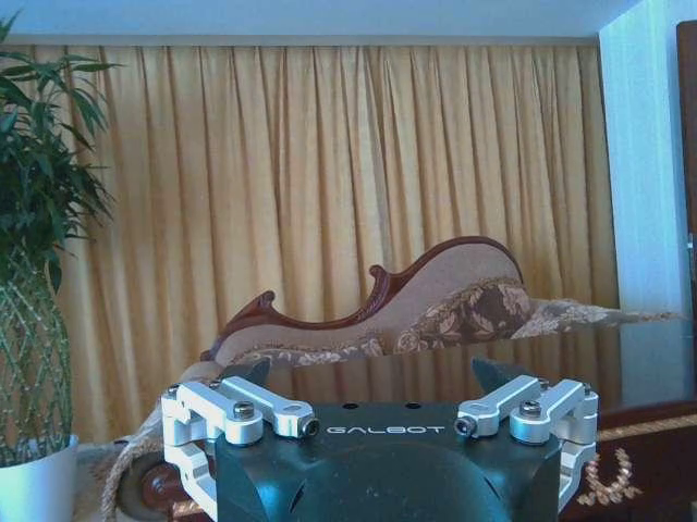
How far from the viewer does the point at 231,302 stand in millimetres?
2620

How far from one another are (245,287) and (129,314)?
2.207 feet

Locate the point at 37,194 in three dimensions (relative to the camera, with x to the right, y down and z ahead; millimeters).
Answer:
(-1289, -298, 1754)

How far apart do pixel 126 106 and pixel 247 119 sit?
0.69 meters

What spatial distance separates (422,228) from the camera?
2809mm

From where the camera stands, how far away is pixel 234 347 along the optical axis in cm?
200.7

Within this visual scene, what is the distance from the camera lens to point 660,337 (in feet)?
3.06

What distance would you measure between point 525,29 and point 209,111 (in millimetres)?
1954

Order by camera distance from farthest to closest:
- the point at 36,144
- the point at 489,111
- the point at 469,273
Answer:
the point at 489,111 > the point at 469,273 > the point at 36,144

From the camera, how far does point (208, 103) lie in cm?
256.5

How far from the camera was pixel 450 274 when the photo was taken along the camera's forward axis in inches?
87.24

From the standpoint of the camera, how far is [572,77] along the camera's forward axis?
3030 mm

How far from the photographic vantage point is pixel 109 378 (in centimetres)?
247.5

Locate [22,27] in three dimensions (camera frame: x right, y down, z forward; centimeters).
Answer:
(-161.6, -117.8, 210.7)

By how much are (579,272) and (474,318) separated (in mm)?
1515

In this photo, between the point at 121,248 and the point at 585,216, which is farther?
the point at 585,216

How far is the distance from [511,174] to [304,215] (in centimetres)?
144.8

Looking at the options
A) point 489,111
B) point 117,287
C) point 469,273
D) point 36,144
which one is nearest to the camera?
point 36,144

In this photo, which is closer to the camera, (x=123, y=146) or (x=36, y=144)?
(x=36, y=144)

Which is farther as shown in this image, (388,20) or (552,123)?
(552,123)

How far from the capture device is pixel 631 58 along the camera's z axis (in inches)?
93.53

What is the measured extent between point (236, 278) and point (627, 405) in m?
2.29

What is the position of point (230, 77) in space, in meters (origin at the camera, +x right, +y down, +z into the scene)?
(-0.727, -1.143, 2.586)
